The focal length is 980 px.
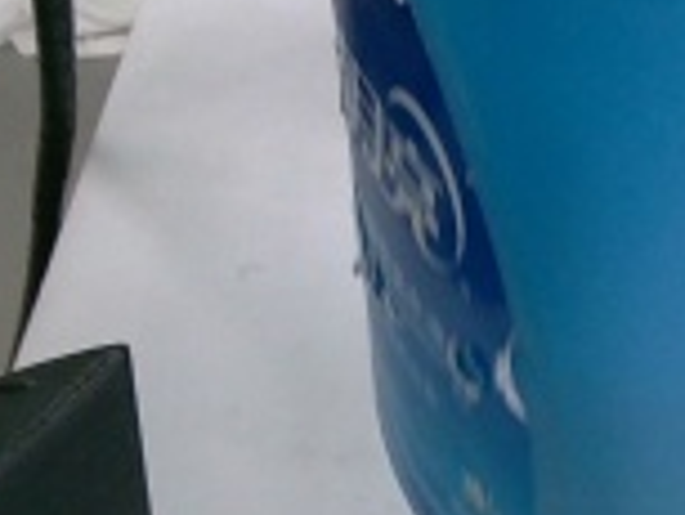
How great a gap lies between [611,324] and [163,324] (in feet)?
0.756

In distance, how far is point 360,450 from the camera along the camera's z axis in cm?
25.2

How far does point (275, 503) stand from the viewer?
24.1 centimetres

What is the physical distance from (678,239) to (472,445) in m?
0.029

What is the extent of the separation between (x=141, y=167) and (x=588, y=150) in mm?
303

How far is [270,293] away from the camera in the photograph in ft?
0.989

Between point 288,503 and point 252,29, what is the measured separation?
0.252m

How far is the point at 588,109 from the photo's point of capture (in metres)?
0.068

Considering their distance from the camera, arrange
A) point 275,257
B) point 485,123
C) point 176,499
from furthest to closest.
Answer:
1. point 275,257
2. point 176,499
3. point 485,123

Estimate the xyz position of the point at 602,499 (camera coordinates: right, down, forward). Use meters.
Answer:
(0.024, 0.022, 0.087)

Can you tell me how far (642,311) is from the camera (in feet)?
0.250

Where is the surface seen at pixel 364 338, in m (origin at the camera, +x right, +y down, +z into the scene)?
(0.007, 0.023, 0.283)

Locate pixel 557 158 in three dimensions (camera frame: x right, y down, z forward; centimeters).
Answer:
(1.6, -0.7, 7.0)

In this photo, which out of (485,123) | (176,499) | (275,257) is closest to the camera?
(485,123)

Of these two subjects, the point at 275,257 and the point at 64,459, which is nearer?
the point at 64,459

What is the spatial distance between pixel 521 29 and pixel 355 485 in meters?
0.190

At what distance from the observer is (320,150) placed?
361 mm

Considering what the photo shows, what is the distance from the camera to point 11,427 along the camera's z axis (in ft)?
0.263

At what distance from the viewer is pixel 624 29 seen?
0.215ft

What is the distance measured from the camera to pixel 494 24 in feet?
0.222

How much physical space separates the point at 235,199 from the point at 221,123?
50 millimetres
